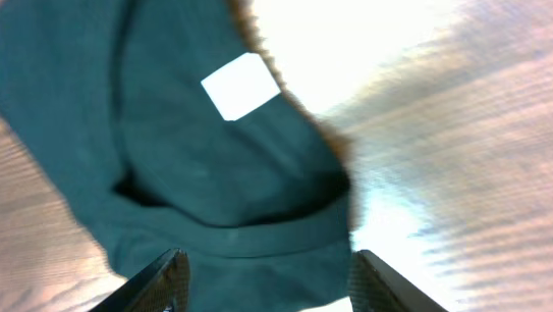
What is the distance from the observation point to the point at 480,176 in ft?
0.63

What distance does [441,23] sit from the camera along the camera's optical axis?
17.7 cm

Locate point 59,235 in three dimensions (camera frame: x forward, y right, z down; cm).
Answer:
(30.4, -20.3, 7.4)

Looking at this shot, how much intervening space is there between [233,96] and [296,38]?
5.3cm

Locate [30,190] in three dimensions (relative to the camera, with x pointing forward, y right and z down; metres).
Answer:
(0.299, -0.229, 0.032)

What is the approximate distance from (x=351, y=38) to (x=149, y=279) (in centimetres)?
16.9

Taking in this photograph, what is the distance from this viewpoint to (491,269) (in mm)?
206

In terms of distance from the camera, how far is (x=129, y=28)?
22.3 centimetres

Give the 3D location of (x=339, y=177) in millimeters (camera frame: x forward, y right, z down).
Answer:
(209, 39, 14)

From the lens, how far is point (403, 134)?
198 millimetres

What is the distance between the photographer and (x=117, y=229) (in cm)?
27.1

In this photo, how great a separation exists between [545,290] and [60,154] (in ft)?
1.18

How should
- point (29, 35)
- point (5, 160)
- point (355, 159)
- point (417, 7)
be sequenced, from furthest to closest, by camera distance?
point (5, 160) > point (29, 35) > point (355, 159) > point (417, 7)

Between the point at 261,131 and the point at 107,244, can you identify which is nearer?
the point at 261,131

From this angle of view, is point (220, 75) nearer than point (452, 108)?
No

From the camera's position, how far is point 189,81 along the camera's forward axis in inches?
8.74

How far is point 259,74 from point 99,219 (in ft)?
0.63

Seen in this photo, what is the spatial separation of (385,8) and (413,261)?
0.16m

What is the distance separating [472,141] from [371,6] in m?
0.10

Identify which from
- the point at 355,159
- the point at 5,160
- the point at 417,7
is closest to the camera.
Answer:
the point at 417,7

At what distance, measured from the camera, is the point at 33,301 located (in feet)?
1.12

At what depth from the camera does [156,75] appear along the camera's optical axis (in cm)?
22.9

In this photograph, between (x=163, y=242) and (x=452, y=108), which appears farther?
(x=163, y=242)
